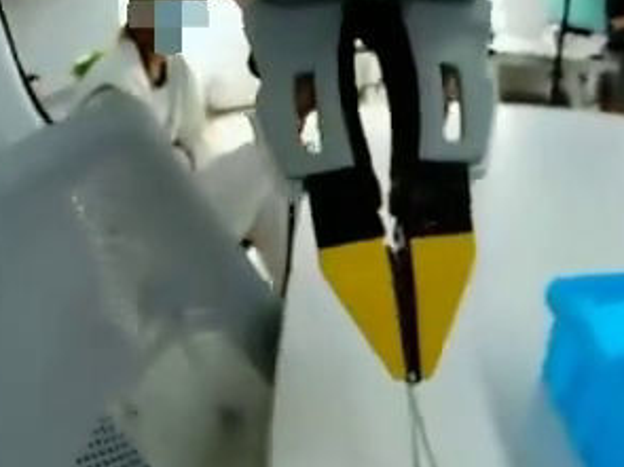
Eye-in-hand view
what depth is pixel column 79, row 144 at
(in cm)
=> It's 19.4 cm away.
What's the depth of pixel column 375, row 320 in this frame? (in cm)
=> 13.3 cm or so.
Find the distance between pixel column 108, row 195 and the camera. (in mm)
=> Approximately 203 mm.
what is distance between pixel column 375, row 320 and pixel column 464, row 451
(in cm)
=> Around 8.3 cm.
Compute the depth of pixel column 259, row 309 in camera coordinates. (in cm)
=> The camera is 26.6 cm from pixel column 259, row 309.
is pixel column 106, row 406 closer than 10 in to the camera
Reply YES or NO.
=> YES
